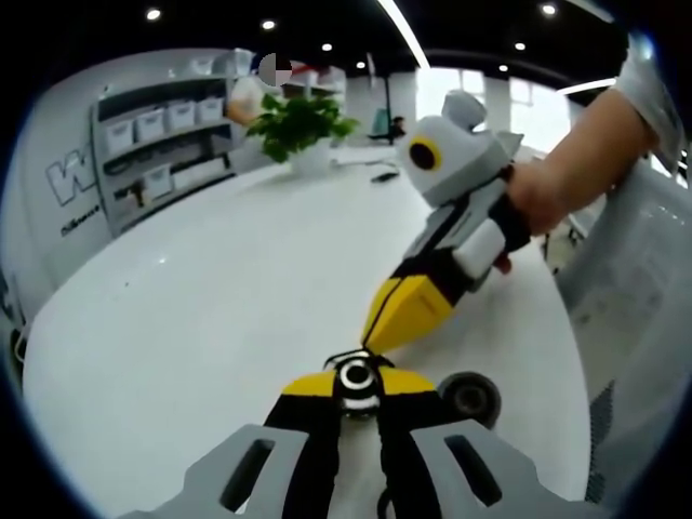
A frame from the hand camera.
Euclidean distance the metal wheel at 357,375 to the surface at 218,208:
60.2 centimetres
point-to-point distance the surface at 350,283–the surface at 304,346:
8.2 centimetres
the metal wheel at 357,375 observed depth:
12.1 centimetres
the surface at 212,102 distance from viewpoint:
144.4 centimetres
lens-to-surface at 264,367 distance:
14.6 centimetres
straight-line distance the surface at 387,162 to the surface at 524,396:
87.5 centimetres
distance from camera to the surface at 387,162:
82.7 centimetres
